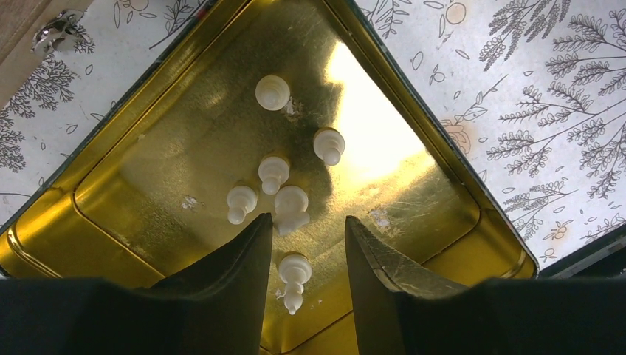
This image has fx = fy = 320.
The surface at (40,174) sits 170 millimeters from the camera.
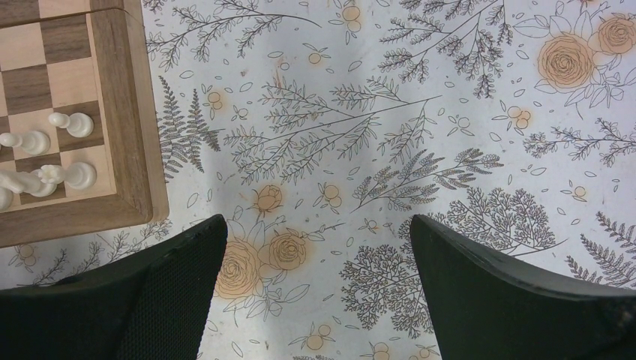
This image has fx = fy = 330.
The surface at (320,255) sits 230 millimeters from the camera.
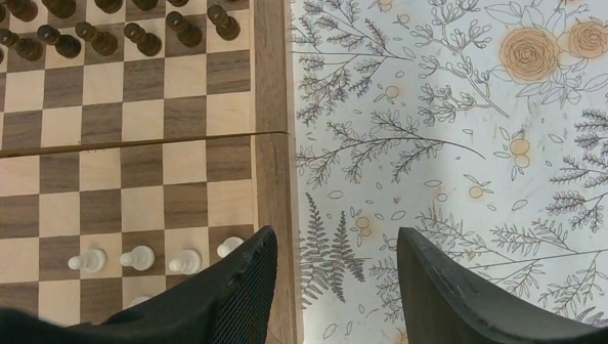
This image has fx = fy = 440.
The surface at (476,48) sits 303 millimeters from the camera.
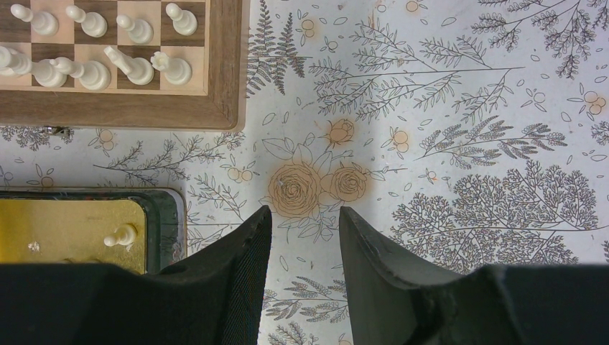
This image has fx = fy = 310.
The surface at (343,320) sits 240 millimeters from the camera.
